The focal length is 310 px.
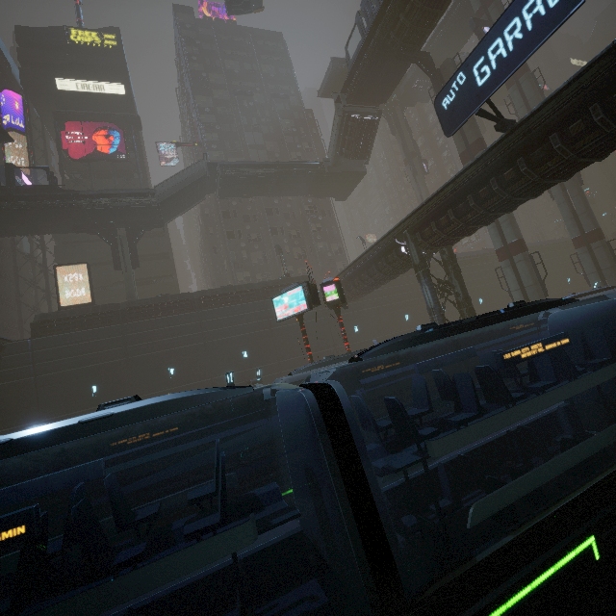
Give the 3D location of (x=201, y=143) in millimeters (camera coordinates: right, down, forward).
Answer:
(-14902, -22994, 43156)

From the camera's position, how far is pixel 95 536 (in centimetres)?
342

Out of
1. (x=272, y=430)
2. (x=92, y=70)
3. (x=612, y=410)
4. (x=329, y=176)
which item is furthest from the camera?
(x=92, y=70)

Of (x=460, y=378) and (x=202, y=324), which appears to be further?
(x=202, y=324)

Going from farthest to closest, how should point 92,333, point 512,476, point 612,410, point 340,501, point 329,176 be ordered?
1. point 329,176
2. point 92,333
3. point 612,410
4. point 512,476
5. point 340,501

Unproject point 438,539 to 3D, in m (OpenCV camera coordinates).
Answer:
(1.91, 3.39, 4.52)

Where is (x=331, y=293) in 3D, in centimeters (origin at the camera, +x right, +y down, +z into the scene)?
(133, -84, 1736)

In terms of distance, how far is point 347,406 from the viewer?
4.29m

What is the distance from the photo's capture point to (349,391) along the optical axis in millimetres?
12039

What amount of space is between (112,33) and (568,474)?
6466 cm

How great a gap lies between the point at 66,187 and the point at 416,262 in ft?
137

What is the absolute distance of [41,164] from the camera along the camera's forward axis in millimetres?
49562

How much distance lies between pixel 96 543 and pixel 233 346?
81.3 feet

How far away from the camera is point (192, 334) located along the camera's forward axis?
87.5 ft

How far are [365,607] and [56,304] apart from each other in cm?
5720

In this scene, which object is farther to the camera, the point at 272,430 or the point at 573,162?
the point at 573,162

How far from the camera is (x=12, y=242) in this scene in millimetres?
33656

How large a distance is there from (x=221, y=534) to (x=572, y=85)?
16102 mm

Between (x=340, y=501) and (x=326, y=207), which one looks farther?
(x=326, y=207)

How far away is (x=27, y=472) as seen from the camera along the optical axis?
2105 cm

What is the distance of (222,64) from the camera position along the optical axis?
4872 cm

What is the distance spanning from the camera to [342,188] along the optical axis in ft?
133

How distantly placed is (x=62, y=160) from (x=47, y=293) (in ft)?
51.4
